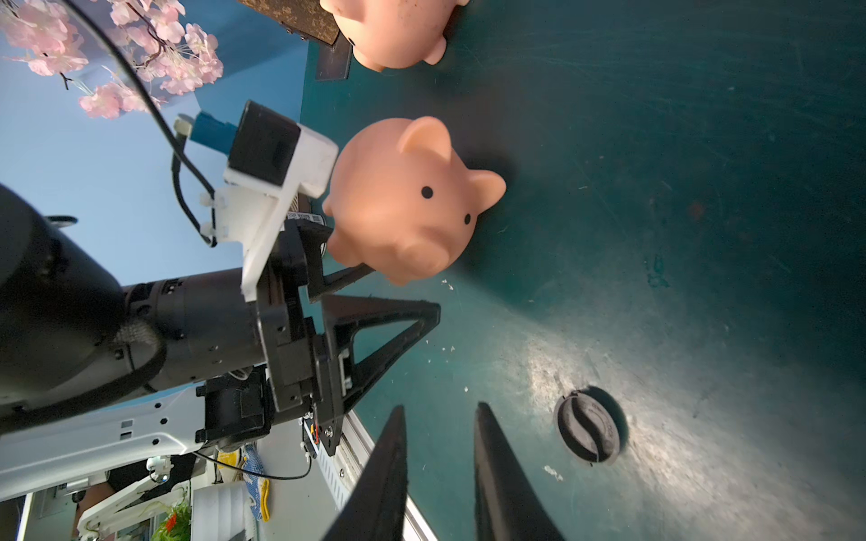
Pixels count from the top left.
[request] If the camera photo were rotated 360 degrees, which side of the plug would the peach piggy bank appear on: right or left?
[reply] left
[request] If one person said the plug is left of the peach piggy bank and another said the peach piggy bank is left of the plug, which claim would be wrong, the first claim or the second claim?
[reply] the first claim
